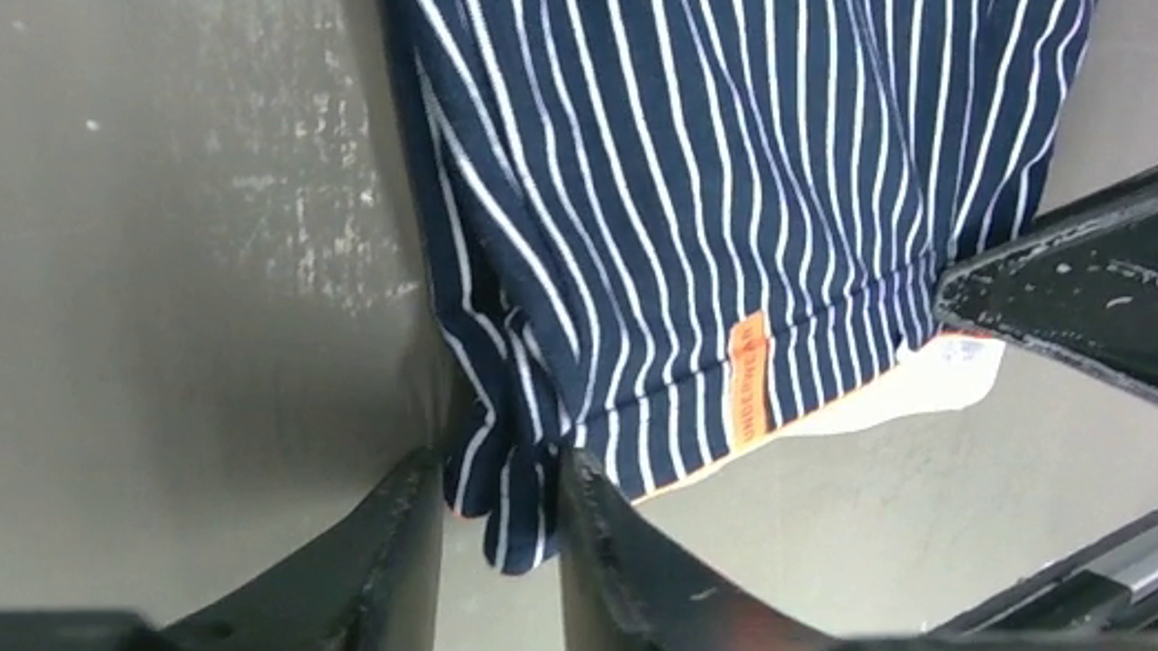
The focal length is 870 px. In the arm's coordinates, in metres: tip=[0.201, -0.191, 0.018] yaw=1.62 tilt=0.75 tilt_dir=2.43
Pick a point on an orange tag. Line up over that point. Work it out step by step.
Orange tag: pixel (747, 339)
Going straight down, the gripper lands at: (495, 469)
Offset right in the picture ≈ 0.055 m
Offset up in the picture ≈ 0.013 m
Picture right, in the arm's axes = (cos(yaw), sin(yaw)) = (cos(1.62), sin(1.62)) = (-0.049, 0.999)
Picture up, in the arm's axes = (-sin(yaw), cos(yaw)) = (-0.999, -0.049)
Move = offset right × picture right + offset up × picture up = 0.055 × (-0.049, 0.999) + 0.013 × (-0.999, -0.049) = (-0.016, 0.054) m
New position = tip + move = (0.201, -0.191) + (-0.016, 0.054) = (0.185, -0.137) m
Distance to move = √((-0.016)² + 0.054²) = 0.056 m
Lined up to begin with (within 0.02 m)? 0.056 ≥ 0.02, so no
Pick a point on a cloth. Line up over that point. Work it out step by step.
Cloth: pixel (731, 78)
Going straight down, the gripper lands at: (495, 469)
Offset right in the picture ≈ 0.048 m
Offset up in the picture ≈ 0.063 m
Picture right, in the arm's axes = (cos(yaw), sin(yaw)) = (cos(1.62), sin(1.62)) = (-0.049, 0.999)
Picture up, in the arm's axes = (-sin(yaw), cos(yaw)) = (-0.999, -0.049)
Move = offset right × picture right + offset up × picture up = 0.048 × (-0.049, 0.999) + 0.063 × (-0.999, -0.049) = (-0.065, 0.045) m
New position = tip + move = (0.201, -0.191) + (-0.065, 0.045) = (0.136, -0.146) m
Distance to move = √((-0.065)² + 0.045²) = 0.079 m
Lined up to begin with (within 0.02 m)? 0.079 ≥ 0.02, so no
